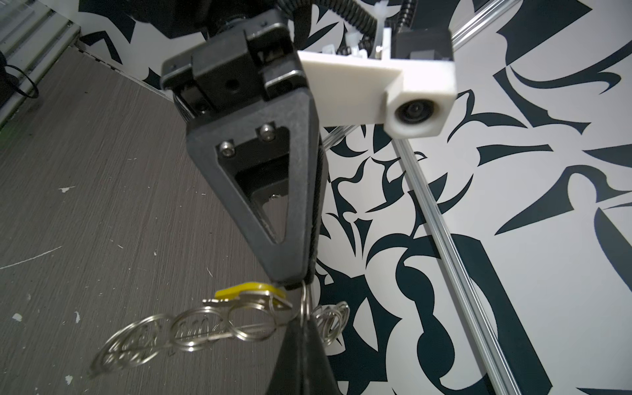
Please report the distance between the lens and the spot at (534, 269).
From the look of it, the spot at (534, 269) is 0.394 m from the camera.

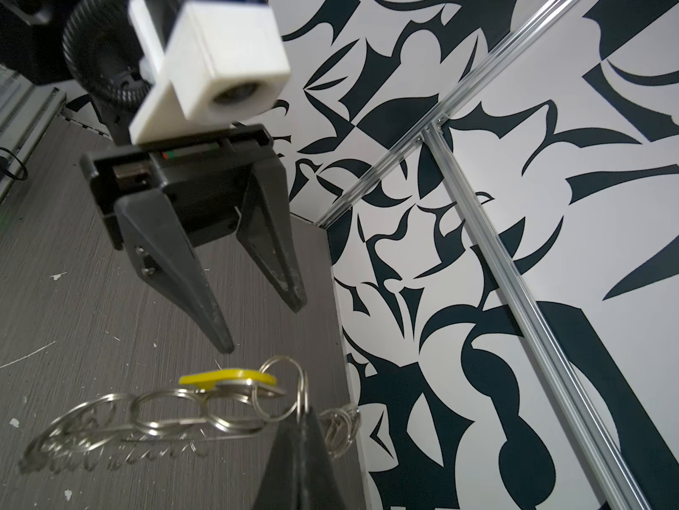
Please report the distance between the lens and the spot at (25, 421).
From the look of it, the spot at (25, 421) is 0.301 m from the camera.

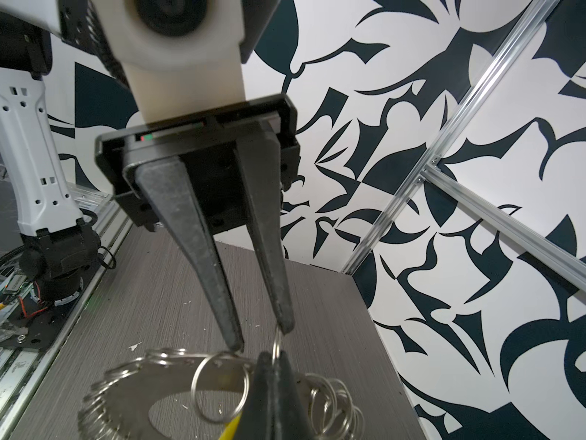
Please report the distance between the lens and the spot at (273, 109).
From the look of it, the spot at (273, 109) is 0.131 m from the camera.

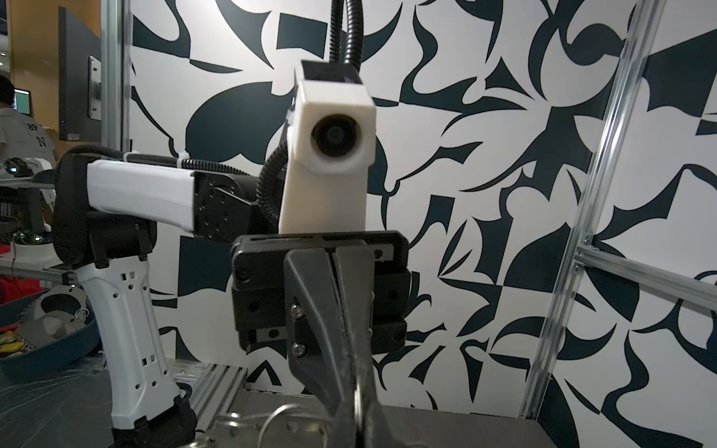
Please report the distance between the lens and the spot at (284, 211).
From the look of it, the spot at (284, 211) is 0.166 m from the camera.

